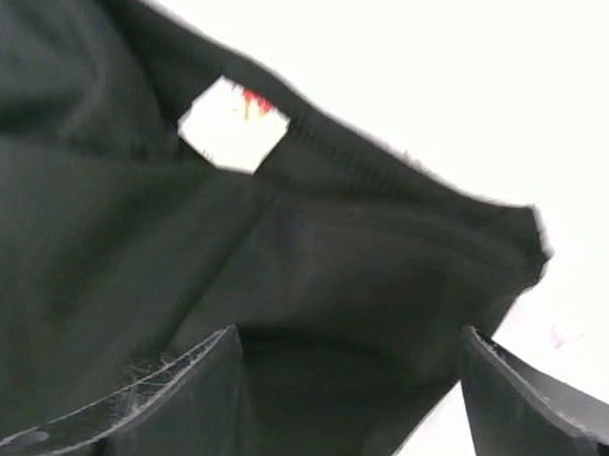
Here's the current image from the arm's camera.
Toward which side of the photo does the white label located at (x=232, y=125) have to be moved to sit in line with the gripper? Answer: Right.
In the photo, is the black cloth located at (x=102, y=251) further right or further left than the white label? Answer: Left.
Taking the black cloth located at (x=102, y=251) as the starting point, is the white label up or down in the frame? Answer: Up.
